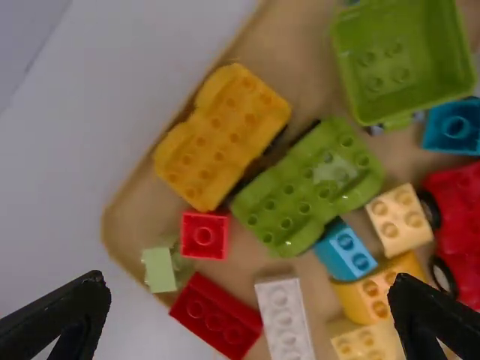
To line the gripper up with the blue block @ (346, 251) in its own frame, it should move 66 mm to the right and 53 mm down.
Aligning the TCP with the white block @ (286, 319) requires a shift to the right.
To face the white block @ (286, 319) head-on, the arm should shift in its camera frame down.
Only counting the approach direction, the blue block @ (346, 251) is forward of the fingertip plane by 84 mm.
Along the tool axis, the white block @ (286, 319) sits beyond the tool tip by 79 mm.
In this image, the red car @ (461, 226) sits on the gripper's right.
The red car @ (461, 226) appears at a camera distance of 185 mm.
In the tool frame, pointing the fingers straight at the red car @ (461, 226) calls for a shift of 137 mm to the right and 34 mm down.
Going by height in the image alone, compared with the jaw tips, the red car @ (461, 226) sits higher.
